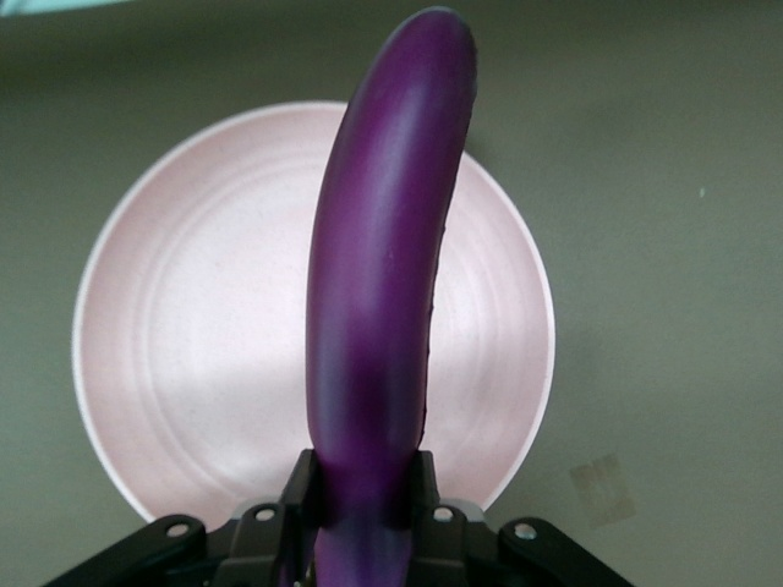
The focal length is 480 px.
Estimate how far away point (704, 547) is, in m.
0.21
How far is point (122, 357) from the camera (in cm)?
20.3
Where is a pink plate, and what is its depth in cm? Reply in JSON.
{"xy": [189, 323], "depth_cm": 21.3}
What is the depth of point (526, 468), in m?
0.21
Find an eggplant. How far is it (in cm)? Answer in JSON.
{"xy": [393, 165], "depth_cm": 10.7}
